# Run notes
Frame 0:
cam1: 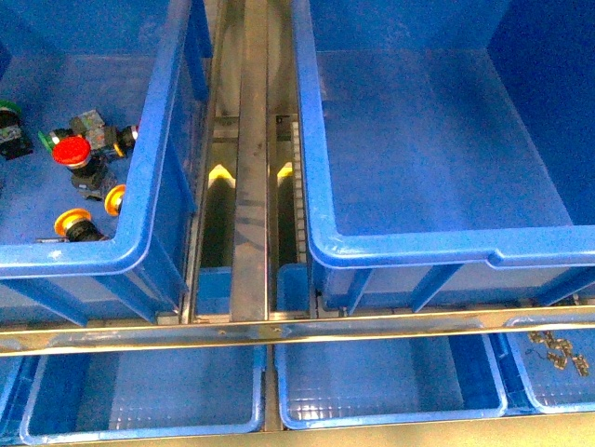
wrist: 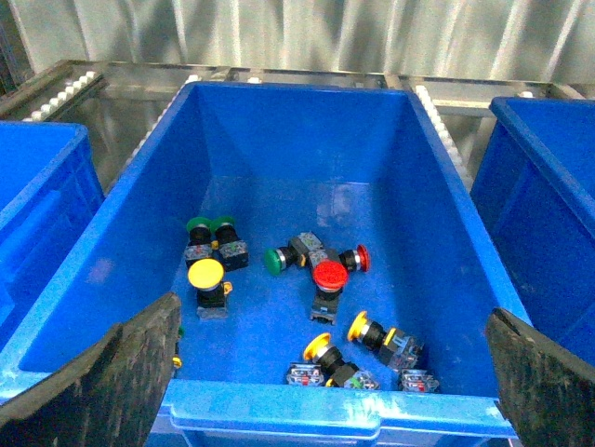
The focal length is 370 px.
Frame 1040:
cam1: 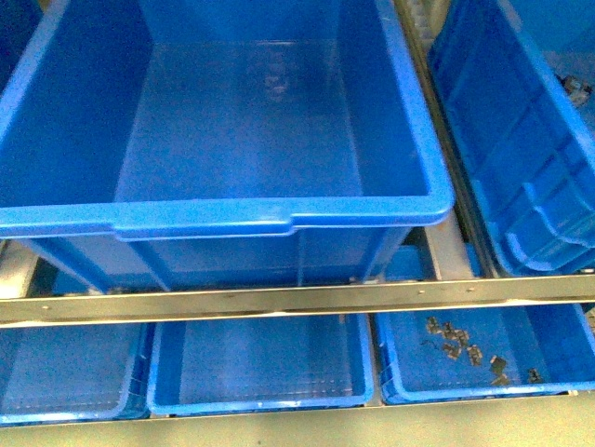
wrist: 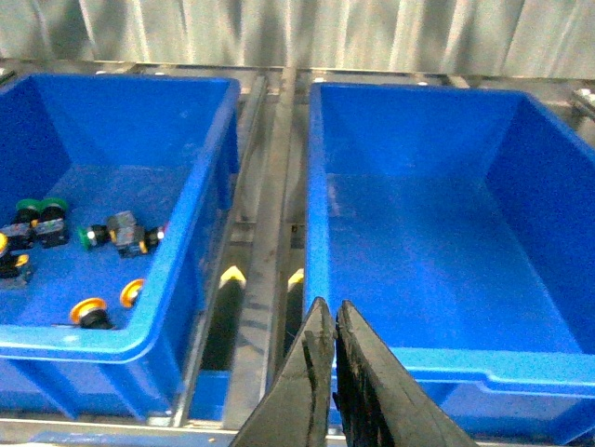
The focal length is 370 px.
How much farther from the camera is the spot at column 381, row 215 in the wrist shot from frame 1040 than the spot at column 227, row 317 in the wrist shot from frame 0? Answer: 18.2 cm
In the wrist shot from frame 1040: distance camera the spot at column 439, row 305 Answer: 49.6 cm
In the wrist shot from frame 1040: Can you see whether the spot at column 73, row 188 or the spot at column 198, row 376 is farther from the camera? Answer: the spot at column 73, row 188
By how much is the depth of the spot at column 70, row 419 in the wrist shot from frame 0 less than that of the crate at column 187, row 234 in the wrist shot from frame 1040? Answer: 28.5 cm
